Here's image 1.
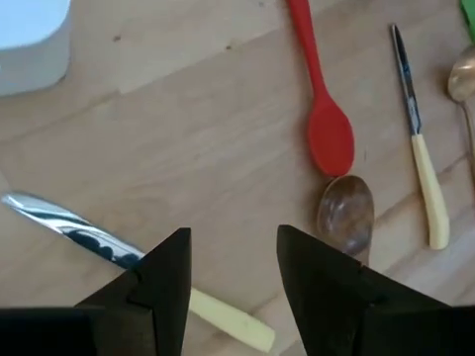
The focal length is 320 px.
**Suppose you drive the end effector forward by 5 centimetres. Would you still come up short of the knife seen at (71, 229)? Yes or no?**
yes

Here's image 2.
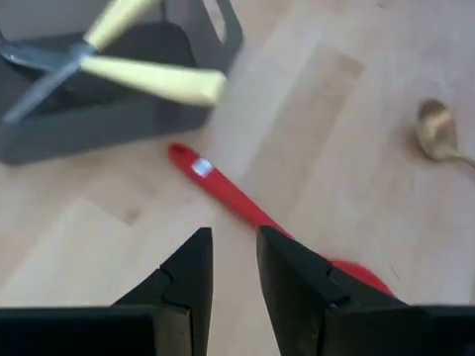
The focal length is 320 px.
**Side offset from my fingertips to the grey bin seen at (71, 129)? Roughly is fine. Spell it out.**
left: ten centimetres

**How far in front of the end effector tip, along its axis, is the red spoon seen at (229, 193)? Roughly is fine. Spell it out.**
twelve centimetres

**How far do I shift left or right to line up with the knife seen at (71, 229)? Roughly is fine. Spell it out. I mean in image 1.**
left: ten centimetres

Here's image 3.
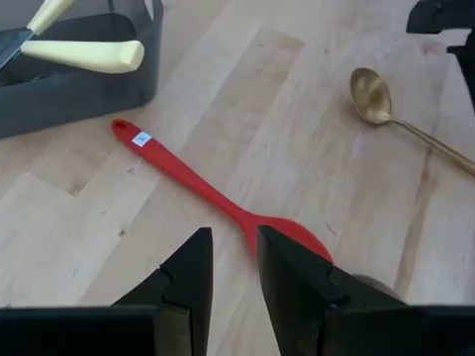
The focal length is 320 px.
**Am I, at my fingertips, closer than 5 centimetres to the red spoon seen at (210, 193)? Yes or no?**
no

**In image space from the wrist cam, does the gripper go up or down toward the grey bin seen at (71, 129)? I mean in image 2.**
up

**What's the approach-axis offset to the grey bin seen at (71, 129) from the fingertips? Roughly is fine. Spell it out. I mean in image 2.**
eleven centimetres

